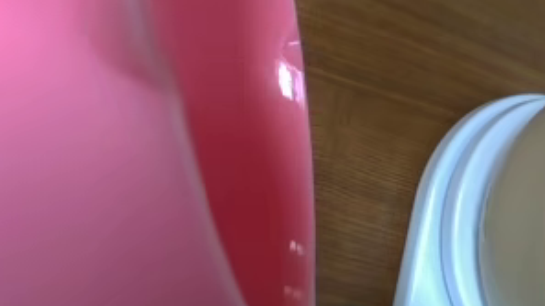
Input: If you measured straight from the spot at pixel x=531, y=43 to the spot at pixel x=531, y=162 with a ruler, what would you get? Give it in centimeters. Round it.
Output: 14 cm.
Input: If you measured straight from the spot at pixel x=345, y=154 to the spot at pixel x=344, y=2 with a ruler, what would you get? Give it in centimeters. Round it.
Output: 8 cm.
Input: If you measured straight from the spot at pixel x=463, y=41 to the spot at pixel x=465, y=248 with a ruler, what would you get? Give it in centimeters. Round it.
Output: 12 cm.
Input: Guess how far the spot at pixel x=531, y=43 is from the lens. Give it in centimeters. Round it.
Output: 34 cm.
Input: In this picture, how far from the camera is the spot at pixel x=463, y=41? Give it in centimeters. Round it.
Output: 32 cm.
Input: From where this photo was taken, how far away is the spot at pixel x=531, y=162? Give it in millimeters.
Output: 227 mm.
